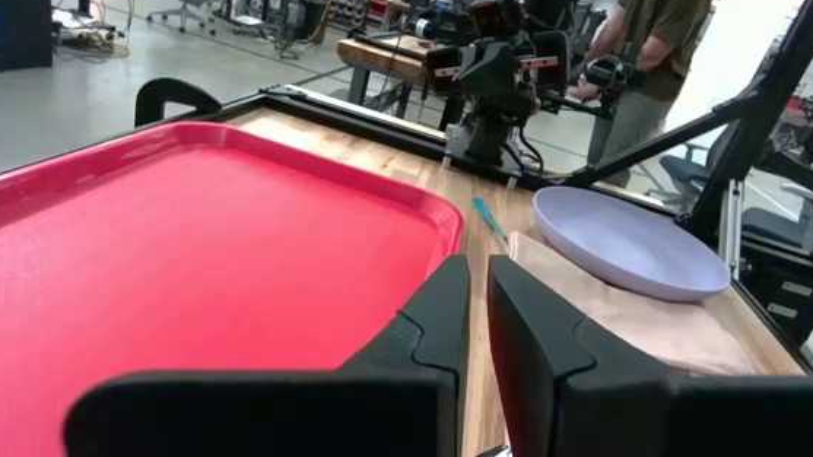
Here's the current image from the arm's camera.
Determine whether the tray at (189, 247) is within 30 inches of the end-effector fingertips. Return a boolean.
True
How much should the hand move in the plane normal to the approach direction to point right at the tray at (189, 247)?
8.4 inches to the left, 4.4 inches down
